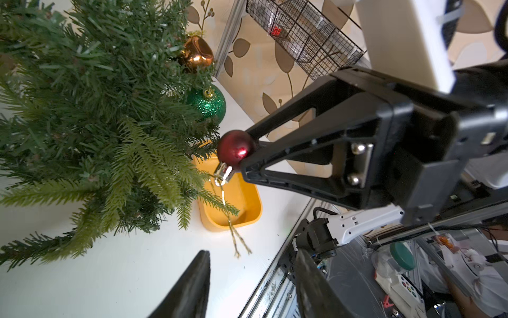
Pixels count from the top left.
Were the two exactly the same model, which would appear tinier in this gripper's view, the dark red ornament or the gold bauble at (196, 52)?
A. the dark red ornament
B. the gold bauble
B

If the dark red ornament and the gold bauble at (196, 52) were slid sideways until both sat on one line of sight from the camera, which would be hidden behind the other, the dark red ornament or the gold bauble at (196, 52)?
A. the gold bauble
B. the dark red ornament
A

